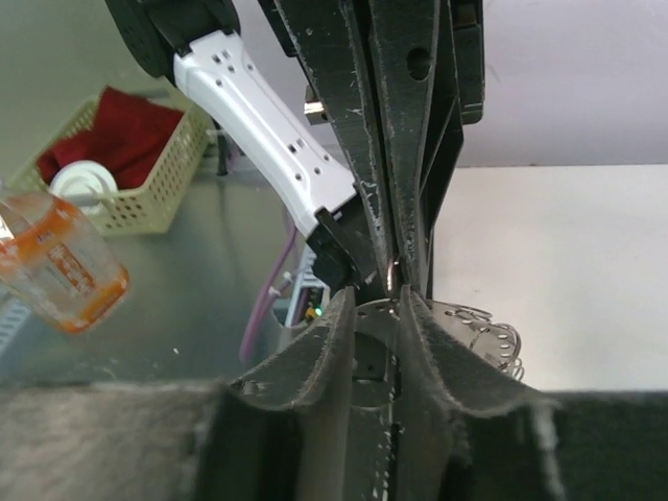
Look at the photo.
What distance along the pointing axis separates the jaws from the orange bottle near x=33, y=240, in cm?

20.1 centimetres

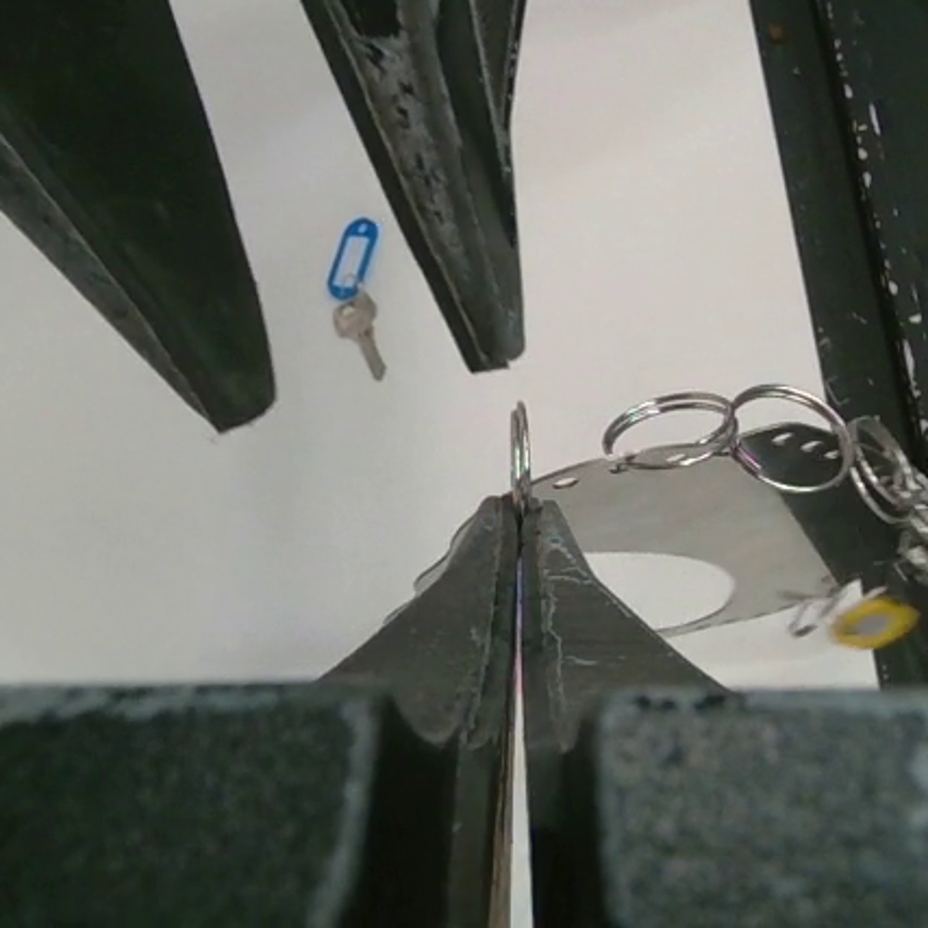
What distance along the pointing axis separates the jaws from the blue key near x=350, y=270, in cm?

31.1 centimetres

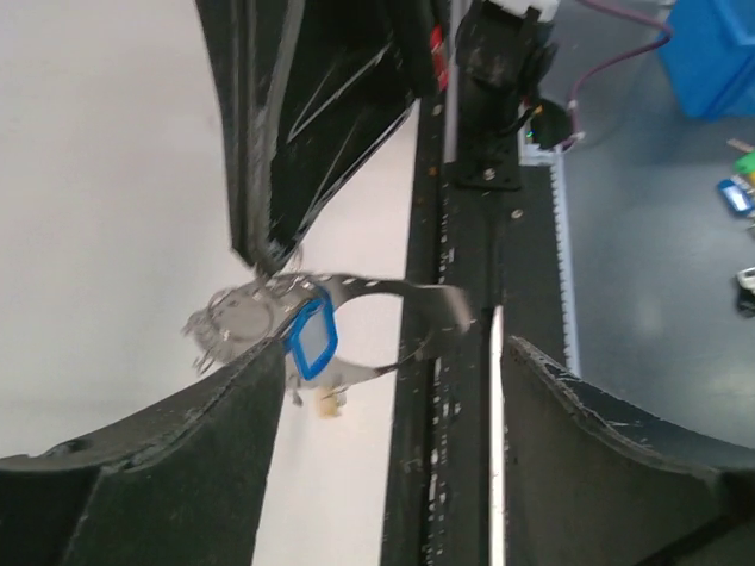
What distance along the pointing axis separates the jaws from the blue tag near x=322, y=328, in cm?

2.1 centimetres

